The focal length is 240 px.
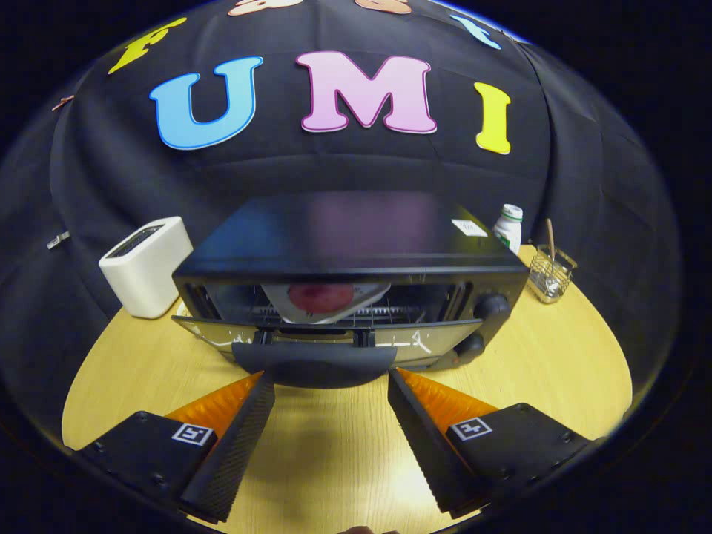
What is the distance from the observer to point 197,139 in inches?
18.88

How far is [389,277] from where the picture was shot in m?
0.18

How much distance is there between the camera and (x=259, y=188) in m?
0.61

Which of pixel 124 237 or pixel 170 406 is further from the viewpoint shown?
pixel 124 237

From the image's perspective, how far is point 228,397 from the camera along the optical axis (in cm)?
9.6

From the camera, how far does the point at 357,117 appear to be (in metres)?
0.55

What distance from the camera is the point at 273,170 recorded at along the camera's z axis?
59.5cm

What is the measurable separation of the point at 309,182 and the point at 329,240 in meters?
0.49

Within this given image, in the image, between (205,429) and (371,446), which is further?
(371,446)

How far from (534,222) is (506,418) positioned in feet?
3.69

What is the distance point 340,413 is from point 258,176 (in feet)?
2.15

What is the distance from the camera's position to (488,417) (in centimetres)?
6.8

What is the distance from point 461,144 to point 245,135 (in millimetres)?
645

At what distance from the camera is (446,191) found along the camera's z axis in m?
0.72

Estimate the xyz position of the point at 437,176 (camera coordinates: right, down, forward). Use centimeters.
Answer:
(26.1, -32.3, 68.5)

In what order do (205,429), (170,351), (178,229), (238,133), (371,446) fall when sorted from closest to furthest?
1. (205,429)
2. (371,446)
3. (170,351)
4. (178,229)
5. (238,133)

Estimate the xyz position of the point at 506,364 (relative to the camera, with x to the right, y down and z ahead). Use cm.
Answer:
(22.2, 15.5, 27.3)

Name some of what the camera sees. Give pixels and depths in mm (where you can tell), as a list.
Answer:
- round table (563, 363)
- wire holder (551, 275)
- food (321, 297)
- pale plate (363, 294): 263 mm
- white box-shaped toaster (144, 265): 314 mm
- toaster oven door (325, 342)
